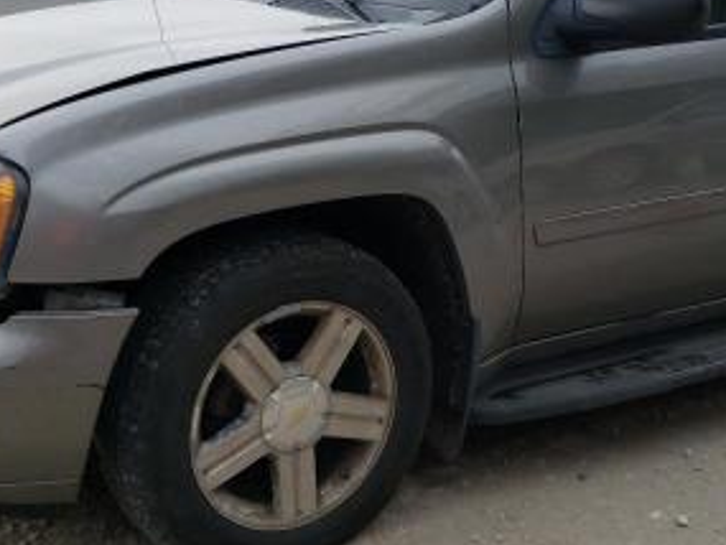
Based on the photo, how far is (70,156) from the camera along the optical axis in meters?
2.74

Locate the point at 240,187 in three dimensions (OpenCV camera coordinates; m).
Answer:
(-0.26, -0.19, 2.88)

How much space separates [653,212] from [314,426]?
1.15 metres

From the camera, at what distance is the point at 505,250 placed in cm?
335

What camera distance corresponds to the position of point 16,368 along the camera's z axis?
2.74 meters

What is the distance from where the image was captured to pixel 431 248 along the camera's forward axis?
3.32m

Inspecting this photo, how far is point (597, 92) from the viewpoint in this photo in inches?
135

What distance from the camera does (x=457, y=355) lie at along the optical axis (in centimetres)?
340

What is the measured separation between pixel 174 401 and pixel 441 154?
2.83 ft

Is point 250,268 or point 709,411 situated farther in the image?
point 709,411

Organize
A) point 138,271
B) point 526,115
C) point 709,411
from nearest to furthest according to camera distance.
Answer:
point 138,271, point 526,115, point 709,411

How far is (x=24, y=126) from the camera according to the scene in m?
2.77

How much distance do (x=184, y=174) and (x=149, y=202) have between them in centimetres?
10

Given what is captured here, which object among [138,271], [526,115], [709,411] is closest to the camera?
[138,271]

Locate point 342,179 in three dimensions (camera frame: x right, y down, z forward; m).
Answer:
(-0.05, -0.21, 3.03)

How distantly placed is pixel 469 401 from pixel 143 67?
3.99 ft

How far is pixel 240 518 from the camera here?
3.12m

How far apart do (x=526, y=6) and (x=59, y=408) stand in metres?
1.52

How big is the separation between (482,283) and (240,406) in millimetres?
684

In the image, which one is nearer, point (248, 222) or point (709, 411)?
point (248, 222)

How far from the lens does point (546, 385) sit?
3604 millimetres

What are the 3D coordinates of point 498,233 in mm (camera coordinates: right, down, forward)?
(341, -100, 3323)
